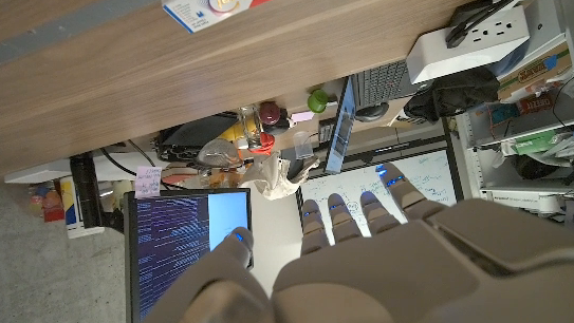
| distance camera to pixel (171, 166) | 1.100 meters |
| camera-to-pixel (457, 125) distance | 1.893 meters |
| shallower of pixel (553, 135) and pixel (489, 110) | pixel (553, 135) |
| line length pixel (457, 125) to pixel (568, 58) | 0.914 meters |
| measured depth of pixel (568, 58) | 1.006 meters |
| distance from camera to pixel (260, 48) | 0.312 meters |
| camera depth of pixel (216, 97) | 0.420 meters |
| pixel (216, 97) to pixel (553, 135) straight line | 1.657 meters |
